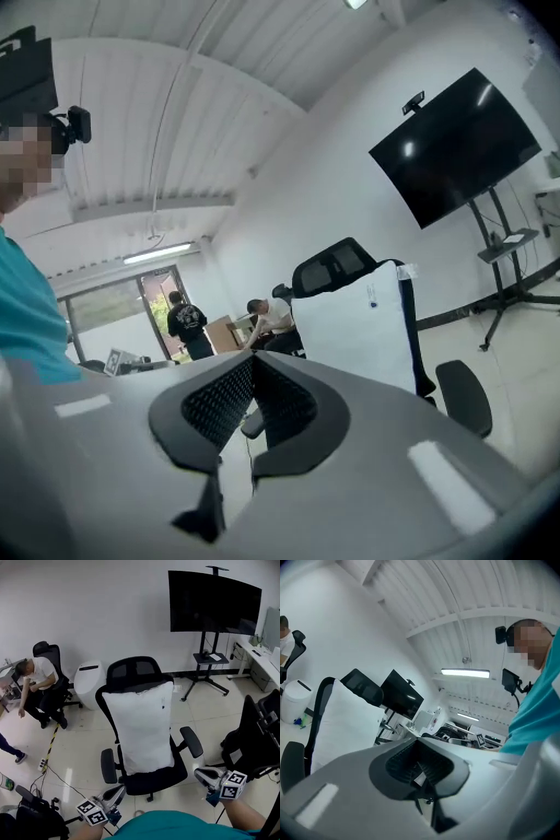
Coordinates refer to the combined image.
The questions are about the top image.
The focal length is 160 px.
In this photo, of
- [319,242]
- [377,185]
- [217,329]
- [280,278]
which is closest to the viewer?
[377,185]

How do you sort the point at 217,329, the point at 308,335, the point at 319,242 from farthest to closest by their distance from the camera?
the point at 217,329 > the point at 319,242 > the point at 308,335

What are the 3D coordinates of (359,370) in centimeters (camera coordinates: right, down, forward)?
(22.6, 25.0, 41.6)

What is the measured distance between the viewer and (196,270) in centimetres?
353.6

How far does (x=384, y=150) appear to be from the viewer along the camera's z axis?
926 mm

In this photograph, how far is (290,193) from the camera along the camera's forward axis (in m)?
1.977

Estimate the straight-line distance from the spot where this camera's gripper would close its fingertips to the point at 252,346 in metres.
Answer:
2.048

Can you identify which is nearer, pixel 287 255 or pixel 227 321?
pixel 287 255

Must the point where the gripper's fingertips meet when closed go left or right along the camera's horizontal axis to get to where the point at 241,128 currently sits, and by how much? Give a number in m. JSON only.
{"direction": "left", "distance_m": 0.374}

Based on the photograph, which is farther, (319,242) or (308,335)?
(319,242)

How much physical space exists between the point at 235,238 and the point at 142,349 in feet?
9.693

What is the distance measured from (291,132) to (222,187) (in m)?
1.329

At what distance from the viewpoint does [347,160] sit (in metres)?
1.431

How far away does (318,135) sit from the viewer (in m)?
1.493

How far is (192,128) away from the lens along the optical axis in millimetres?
1160

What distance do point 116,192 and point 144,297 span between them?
237.9 centimetres

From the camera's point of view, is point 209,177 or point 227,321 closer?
point 209,177

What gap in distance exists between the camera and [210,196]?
2373 mm

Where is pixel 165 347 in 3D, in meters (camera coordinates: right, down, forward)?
(-2.361, 1.450, 2.842)

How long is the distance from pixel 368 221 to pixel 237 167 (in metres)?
1.908

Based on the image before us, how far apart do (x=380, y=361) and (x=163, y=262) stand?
4.172 metres

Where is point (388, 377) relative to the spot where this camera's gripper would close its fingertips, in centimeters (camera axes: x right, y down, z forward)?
(32.0, 21.1, 27.1)

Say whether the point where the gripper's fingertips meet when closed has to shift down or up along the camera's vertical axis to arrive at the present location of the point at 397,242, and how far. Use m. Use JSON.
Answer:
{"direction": "up", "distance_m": 0.399}

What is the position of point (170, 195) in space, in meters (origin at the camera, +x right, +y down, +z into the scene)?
(-1.521, -1.208, 1.853)

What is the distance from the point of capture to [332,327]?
0.489 meters

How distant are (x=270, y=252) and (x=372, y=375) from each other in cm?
223.6

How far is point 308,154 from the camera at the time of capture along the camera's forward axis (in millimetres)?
1653
